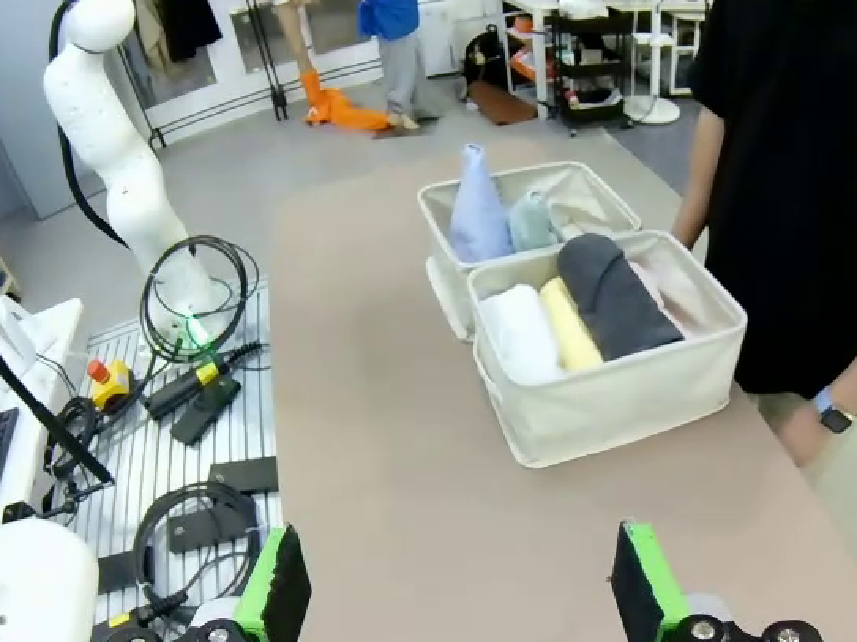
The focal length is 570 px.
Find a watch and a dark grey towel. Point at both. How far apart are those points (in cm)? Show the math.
Watch: at (835, 418), depth ≈ 63.5 cm
Dark grey towel: at (621, 316), depth ≈ 61.7 cm
Difference across the image ≈ 33.1 cm
Depth difference = 63.5 − 61.7 = 1.8 cm
Distance = √(difference across the image² + depth difference²) = √(33.1² + 1.8²) = 33.1 cm
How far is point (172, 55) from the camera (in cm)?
322.6
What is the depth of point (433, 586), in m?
0.572
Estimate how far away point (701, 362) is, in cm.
58.7
